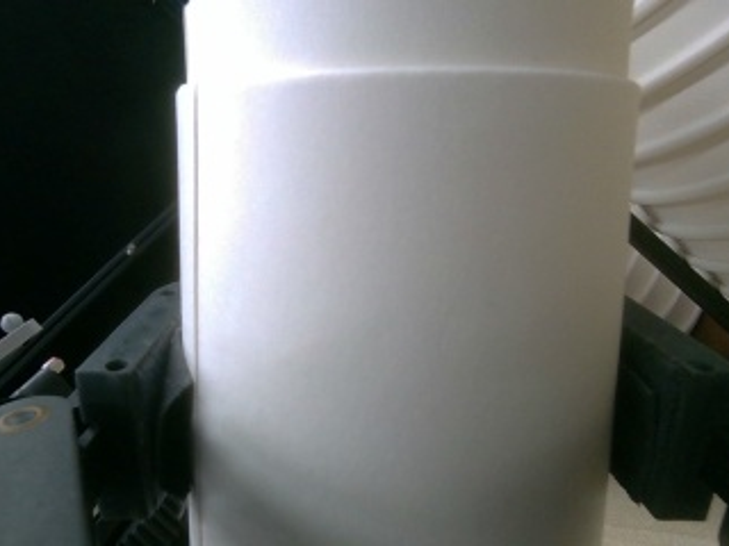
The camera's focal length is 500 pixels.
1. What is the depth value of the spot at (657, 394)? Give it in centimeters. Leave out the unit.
7.4
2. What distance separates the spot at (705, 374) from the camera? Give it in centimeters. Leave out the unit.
6.9
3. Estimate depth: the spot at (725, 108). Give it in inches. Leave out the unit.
4.1
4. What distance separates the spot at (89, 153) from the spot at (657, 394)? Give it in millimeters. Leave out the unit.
1502
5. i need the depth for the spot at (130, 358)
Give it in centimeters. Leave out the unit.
6.6
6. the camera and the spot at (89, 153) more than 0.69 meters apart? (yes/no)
Yes.
